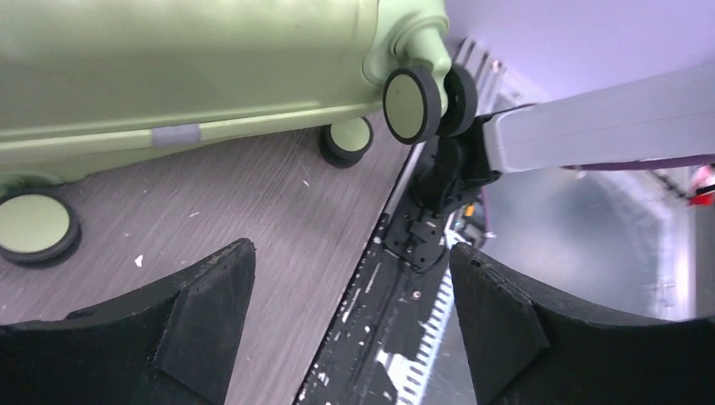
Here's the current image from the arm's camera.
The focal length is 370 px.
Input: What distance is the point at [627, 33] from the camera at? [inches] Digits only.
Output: 20.3
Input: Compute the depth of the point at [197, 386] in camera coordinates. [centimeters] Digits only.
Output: 9.6
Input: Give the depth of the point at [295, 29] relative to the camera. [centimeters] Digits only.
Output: 20.1
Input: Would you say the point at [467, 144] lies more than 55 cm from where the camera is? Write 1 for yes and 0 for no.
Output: 0
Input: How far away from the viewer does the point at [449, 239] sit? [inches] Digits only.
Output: 18.9
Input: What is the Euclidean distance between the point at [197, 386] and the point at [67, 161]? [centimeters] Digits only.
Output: 28.0
